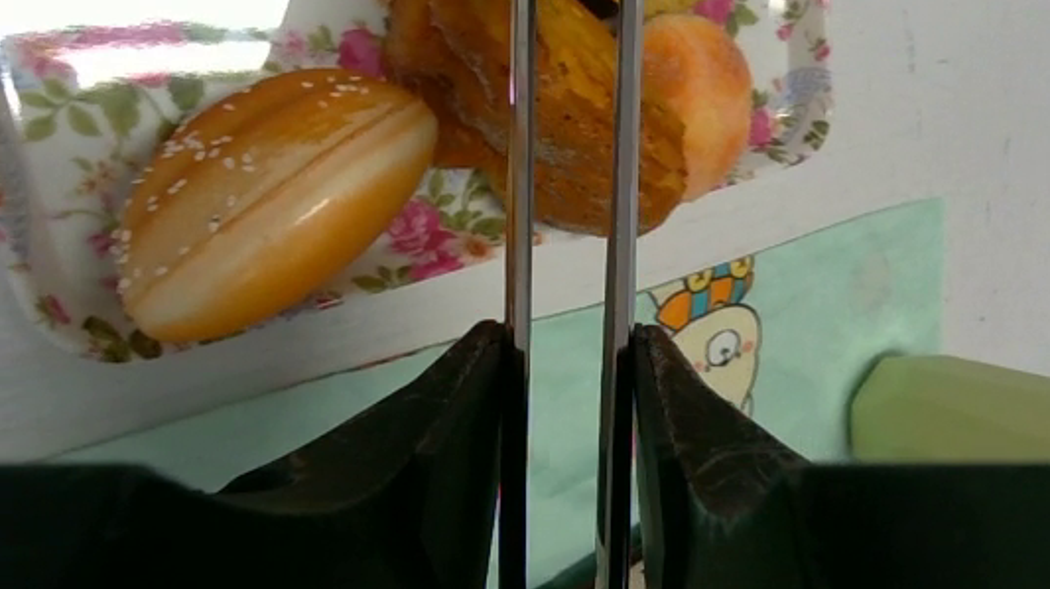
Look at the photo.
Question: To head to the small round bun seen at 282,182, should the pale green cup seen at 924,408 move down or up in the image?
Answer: up

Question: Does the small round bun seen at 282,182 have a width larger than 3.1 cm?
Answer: yes

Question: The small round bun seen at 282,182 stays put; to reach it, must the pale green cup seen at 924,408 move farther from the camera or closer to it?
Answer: closer

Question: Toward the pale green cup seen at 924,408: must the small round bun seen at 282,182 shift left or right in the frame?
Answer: right

